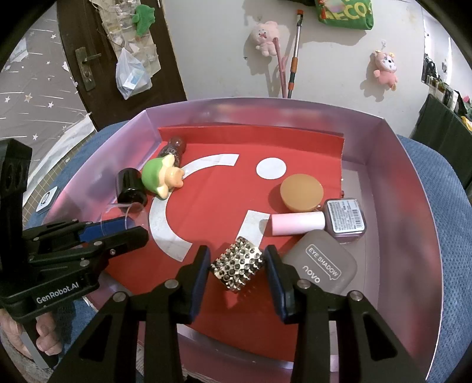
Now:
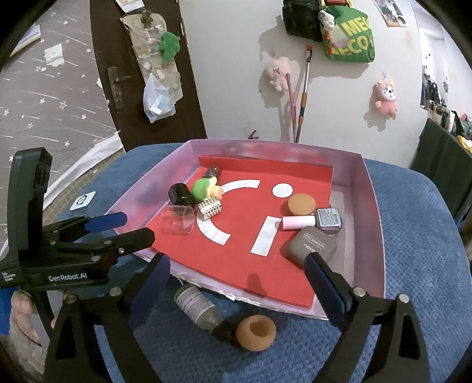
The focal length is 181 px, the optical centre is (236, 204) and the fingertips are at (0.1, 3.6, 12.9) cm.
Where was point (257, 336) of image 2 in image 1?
out of view
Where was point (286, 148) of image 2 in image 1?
[276, 107]
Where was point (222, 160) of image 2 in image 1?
[188, 130]
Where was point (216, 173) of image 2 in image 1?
[177, 148]
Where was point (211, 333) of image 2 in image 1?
out of view
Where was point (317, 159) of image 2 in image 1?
[319, 124]
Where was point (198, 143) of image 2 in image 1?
[156, 110]
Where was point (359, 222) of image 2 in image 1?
[384, 218]
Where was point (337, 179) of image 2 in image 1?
[348, 153]
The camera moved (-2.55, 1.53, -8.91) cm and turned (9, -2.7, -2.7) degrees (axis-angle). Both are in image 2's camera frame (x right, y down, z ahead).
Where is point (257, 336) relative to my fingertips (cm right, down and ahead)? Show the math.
In image 1: out of view, so can't triangulate
Depth ≈ 12.1 cm
Right of the camera ≈ 1.8 cm
Down from the camera ≈ 11.0 cm
Offset = (right, down, depth) - fingertips = (1.8, 11.0, 12.1) - (0.1, 3.6, 12.9) = (1.7, 7.4, -0.8) cm
Between the fingers? no
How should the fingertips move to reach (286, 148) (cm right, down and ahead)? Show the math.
In image 1: (276, 107)
Lens distortion: too large to triangulate
Depth ≈ 26.9 cm
Right of the camera ≈ 7.9 cm
Down from the camera ≈ -8.9 cm
Offset = (right, down, depth) - fingertips = (7.9, -8.9, 26.9) - (0.1, 3.6, 12.9) = (7.8, -12.5, 14.0) cm
Between the fingers? no
